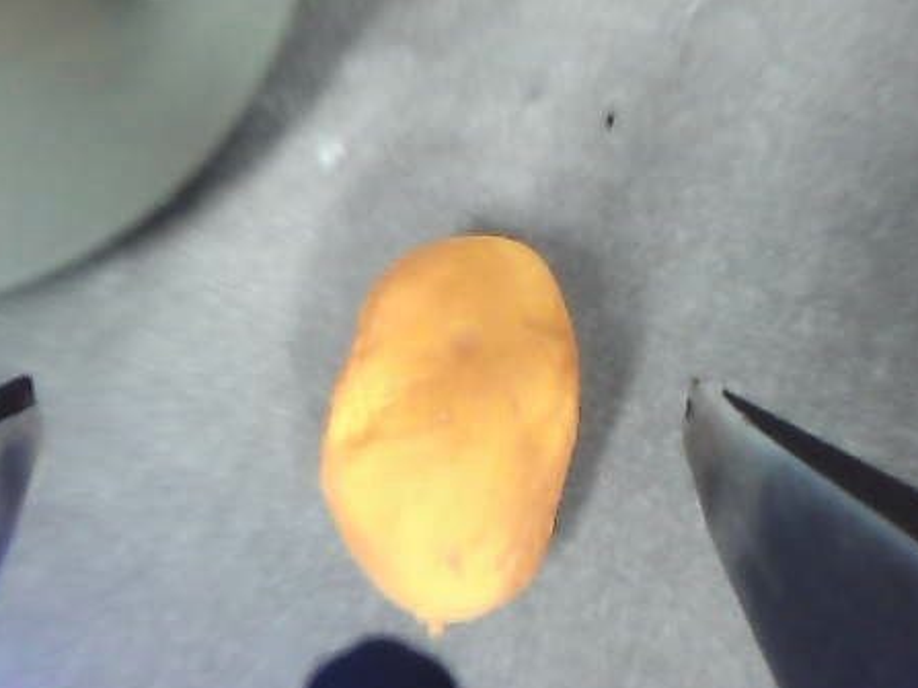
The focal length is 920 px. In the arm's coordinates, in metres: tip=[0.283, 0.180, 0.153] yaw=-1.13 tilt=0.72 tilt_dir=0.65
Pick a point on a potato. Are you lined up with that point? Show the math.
Potato: at (454, 426)
Where the gripper would land, going straight down: (423, 450)
Error right in the image ≈ 0.007 m
Error up in the image ≈ 0.006 m
Image right, in the arm's axes = (cos(yaw), sin(yaw)) = (cos(-1.13), sin(-1.13)) = (0.427, -0.904)
Image up, in the arm's axes = (-sin(yaw), cos(yaw)) = (0.904, 0.427)
Move = error right · image right + error up · image up = 0.007 · (0.427, -0.904) + 0.006 · (0.904, 0.427) = (0.008, -0.004) m
Goal = tip + move = (0.283, 0.180) + (0.008, -0.004) = (0.291, 0.176) m
Length of the move = √(0.008² + (-0.004)²) = 0.009 m
Lined up (within 0.02 m)? 0.009 < 0.02, so yes
